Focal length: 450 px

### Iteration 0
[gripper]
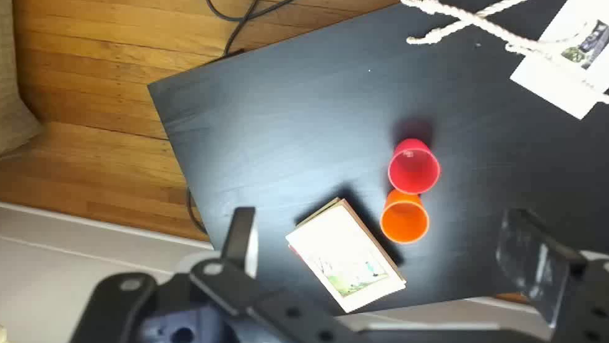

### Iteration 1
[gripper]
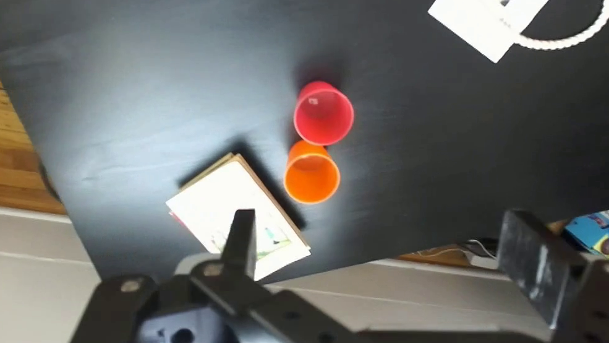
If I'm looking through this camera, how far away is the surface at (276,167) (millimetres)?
705 millimeters
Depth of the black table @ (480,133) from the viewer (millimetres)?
703 millimeters
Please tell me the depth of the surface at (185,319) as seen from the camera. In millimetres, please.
110 millimeters
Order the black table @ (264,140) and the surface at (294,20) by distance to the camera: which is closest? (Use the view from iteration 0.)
The black table @ (264,140)
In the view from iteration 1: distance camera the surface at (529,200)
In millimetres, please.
758 millimeters
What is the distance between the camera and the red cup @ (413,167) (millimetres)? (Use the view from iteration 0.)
778 millimeters
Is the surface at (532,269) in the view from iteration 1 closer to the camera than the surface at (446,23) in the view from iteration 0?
Yes
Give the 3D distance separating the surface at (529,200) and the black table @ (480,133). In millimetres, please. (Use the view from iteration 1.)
156 millimeters
